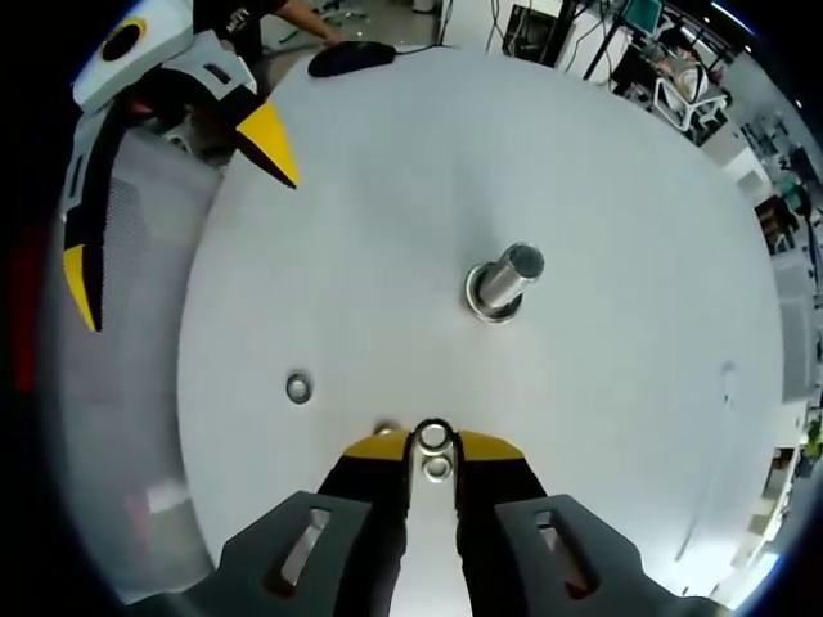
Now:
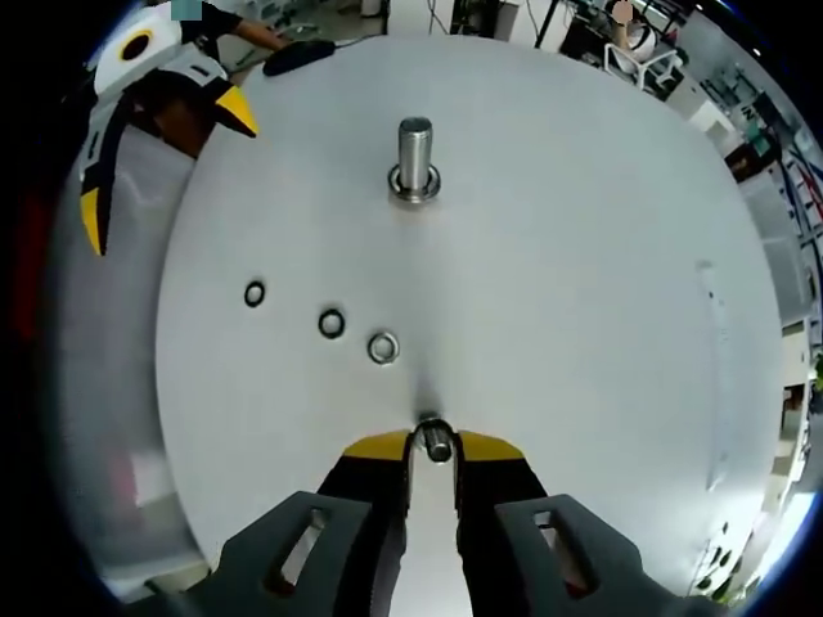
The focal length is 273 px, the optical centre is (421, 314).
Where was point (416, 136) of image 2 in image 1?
[521, 279]
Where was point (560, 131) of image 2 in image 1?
[634, 217]
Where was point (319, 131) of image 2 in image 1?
[372, 176]
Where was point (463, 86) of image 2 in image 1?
[542, 139]
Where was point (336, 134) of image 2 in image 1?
[394, 186]
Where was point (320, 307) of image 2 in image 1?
[371, 423]
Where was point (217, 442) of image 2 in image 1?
[251, 514]
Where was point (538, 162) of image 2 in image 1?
[612, 263]
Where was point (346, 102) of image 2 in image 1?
[406, 137]
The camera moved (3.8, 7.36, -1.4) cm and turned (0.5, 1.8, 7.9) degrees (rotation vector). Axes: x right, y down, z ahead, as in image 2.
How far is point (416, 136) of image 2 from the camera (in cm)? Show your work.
In image 1: (521, 279)
Lens distortion: too large to triangulate
Depth by eye ≈ 12.1 cm
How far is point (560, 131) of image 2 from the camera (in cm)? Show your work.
In image 1: (634, 217)
Lens distortion: too large to triangulate
Depth by eye ≈ 21.1 cm
